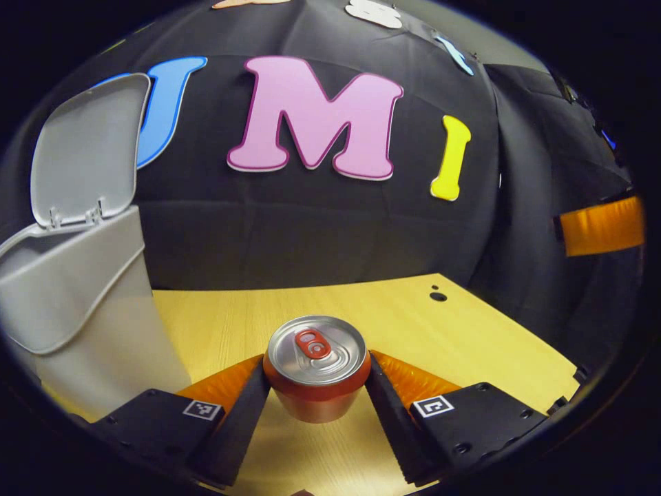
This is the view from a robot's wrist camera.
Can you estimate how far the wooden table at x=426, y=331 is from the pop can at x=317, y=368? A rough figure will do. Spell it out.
four hundred fifty-two millimetres
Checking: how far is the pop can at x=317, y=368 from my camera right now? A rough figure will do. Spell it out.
one hundred one millimetres
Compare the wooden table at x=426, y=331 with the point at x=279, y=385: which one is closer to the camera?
the point at x=279, y=385
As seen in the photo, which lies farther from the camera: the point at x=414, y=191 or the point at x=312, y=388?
the point at x=414, y=191
